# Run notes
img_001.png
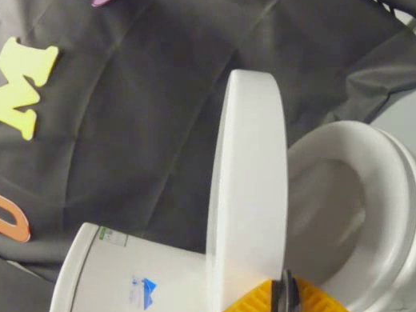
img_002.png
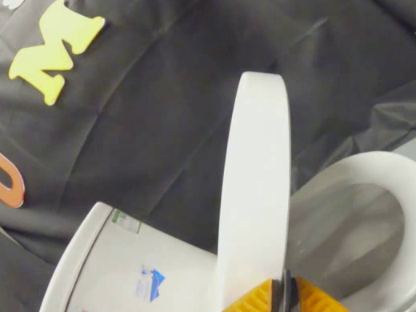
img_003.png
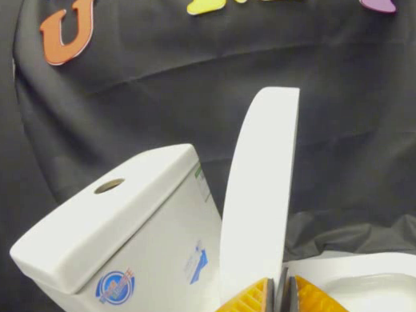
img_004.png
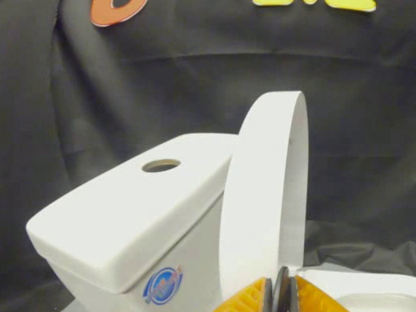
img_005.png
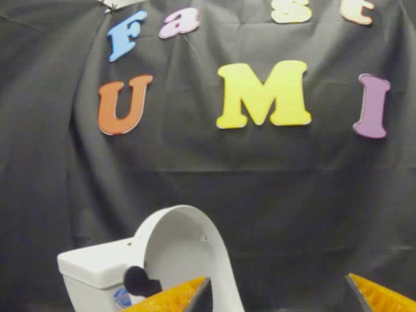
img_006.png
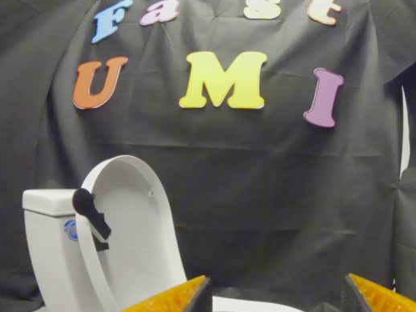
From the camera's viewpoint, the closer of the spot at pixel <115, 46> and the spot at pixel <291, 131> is the spot at pixel <291, 131>.
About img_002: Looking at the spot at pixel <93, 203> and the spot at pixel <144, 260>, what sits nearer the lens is the spot at pixel <144, 260>.
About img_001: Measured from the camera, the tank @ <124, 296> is 40.9 cm away.
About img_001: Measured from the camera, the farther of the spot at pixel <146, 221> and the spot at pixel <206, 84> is the spot at pixel <146, 221>.
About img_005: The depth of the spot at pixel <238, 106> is 106.5 cm.
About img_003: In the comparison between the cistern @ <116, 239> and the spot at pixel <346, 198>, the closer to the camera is the cistern @ <116, 239>.
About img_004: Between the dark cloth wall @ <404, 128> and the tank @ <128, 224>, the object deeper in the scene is the dark cloth wall.
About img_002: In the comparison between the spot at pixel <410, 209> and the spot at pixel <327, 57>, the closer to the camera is the spot at pixel <410, 209>.
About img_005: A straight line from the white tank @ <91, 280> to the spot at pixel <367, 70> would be 120.5 cm long.
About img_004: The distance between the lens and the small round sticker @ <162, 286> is 19.5 cm.
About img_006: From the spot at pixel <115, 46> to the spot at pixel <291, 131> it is 111.9 cm.
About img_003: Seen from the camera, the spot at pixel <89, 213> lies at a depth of 26.0 cm.
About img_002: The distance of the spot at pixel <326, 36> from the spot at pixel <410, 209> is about 79.7 cm.
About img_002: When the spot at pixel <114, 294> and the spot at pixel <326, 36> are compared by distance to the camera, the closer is the spot at pixel <114, 294>.
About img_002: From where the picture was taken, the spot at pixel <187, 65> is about 85.8 cm away.
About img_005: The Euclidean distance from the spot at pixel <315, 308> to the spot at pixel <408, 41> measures 154.3 cm.
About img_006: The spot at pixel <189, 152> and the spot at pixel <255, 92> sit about 42.9 cm from each other.
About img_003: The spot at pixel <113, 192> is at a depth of 30.9 cm.
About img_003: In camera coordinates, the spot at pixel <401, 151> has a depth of 79.9 cm.
